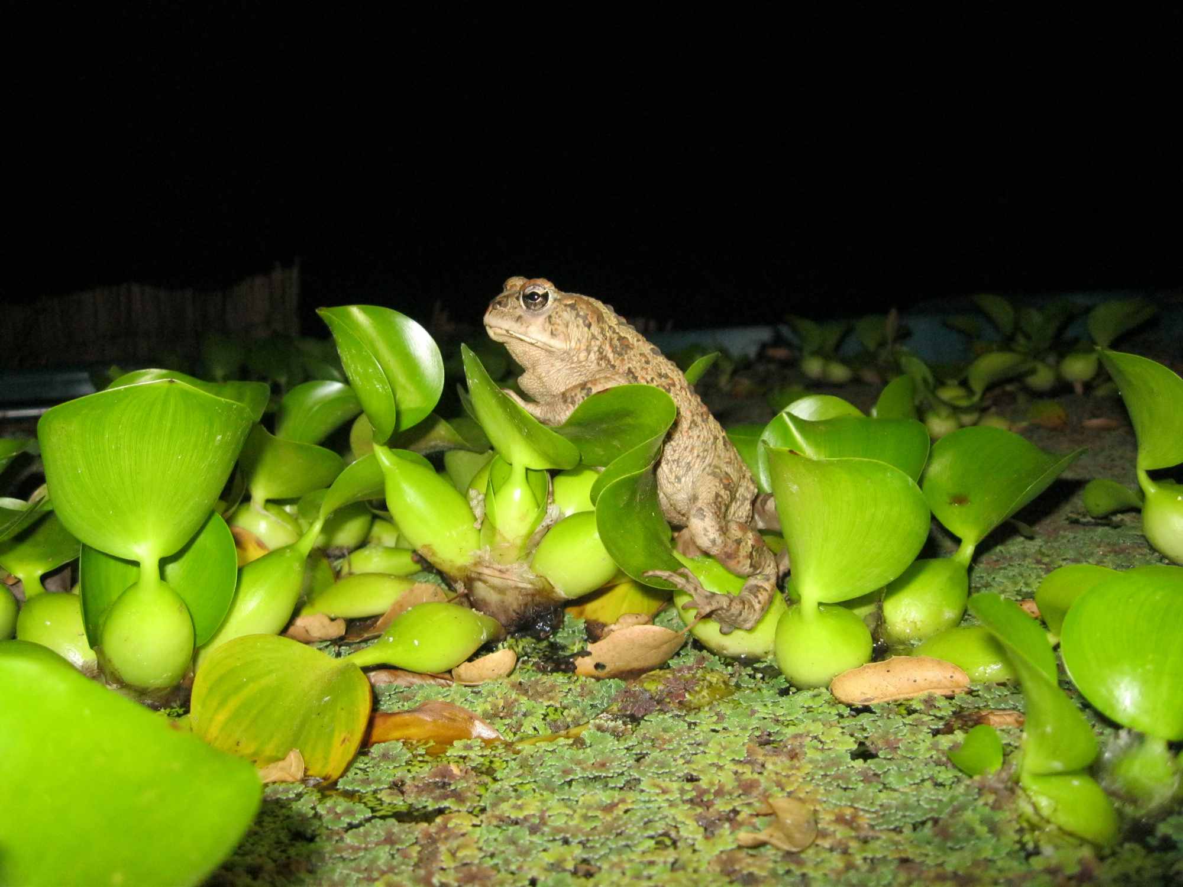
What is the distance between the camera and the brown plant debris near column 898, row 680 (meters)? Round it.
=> Approx. 0.18m
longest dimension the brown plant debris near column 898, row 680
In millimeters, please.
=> Approx. 23mm
